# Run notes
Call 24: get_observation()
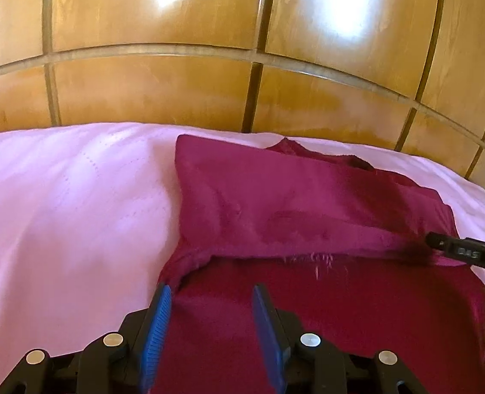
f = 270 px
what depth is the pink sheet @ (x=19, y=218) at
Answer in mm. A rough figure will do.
The camera is separated from the pink sheet @ (x=19, y=218) by 200 millimeters.
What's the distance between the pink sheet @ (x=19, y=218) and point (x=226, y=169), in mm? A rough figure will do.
The vector from the pink sheet @ (x=19, y=218) to point (x=226, y=169) has a length of 225 millimeters.
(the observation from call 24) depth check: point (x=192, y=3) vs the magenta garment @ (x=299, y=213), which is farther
Of point (x=192, y=3) and the magenta garment @ (x=299, y=213), the one with the larger depth is point (x=192, y=3).
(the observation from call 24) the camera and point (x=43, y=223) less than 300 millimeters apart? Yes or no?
yes
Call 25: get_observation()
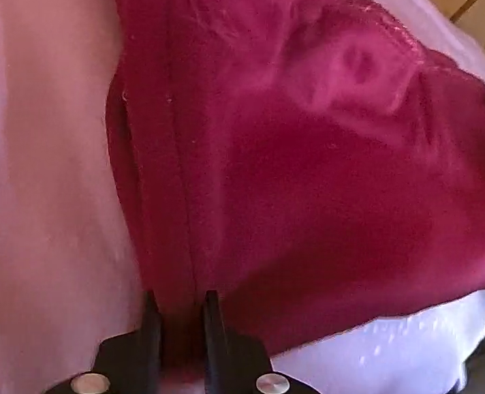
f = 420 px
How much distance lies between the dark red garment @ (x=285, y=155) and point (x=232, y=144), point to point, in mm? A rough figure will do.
Point (x=232, y=144) lies at a distance from the dark red garment @ (x=285, y=155) of about 29 millimeters.
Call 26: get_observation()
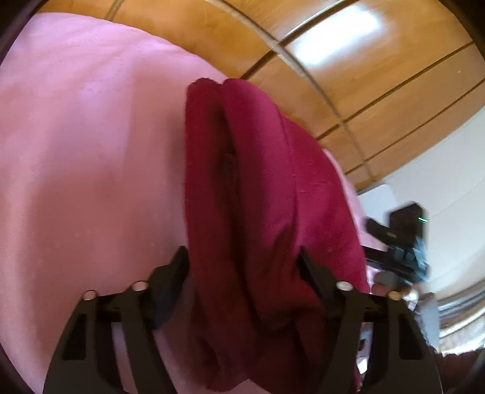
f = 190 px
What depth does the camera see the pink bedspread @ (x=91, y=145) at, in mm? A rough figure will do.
The depth of the pink bedspread @ (x=91, y=145) is 109 millimeters.
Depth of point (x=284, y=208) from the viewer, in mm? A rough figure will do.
From where the picture was taken, point (x=284, y=208) is about 113 millimeters away.
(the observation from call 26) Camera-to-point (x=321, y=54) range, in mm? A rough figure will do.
The range from the camera to point (x=321, y=54) is 362 millimeters.
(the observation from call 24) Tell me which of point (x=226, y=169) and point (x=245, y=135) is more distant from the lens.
Of point (x=226, y=169) and point (x=245, y=135), the camera is farther from point (x=245, y=135).
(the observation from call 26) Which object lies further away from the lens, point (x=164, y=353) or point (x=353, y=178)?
Of the two, point (x=164, y=353) and point (x=353, y=178), the farther is point (x=353, y=178).
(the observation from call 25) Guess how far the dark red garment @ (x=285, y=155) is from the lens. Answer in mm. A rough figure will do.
The camera sees the dark red garment @ (x=285, y=155) at a depth of 190 millimeters.
